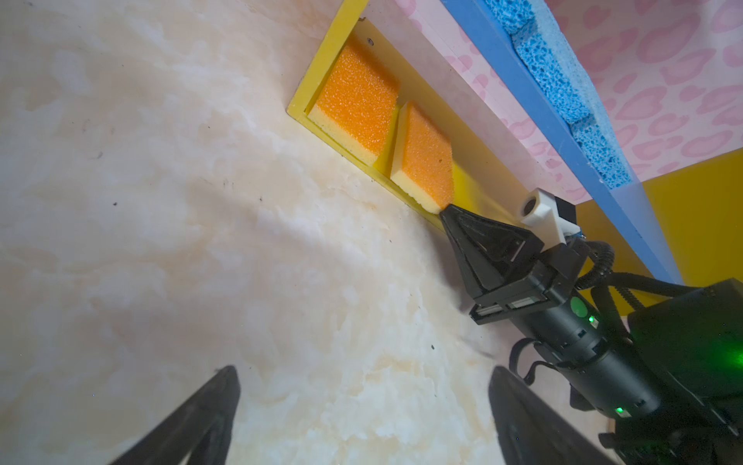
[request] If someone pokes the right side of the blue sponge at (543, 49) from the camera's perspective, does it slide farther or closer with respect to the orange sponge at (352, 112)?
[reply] closer
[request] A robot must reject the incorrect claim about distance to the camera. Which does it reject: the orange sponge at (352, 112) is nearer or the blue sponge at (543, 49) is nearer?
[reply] the orange sponge is nearer
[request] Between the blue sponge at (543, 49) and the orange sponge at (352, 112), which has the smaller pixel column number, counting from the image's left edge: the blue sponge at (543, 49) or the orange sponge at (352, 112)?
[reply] the orange sponge
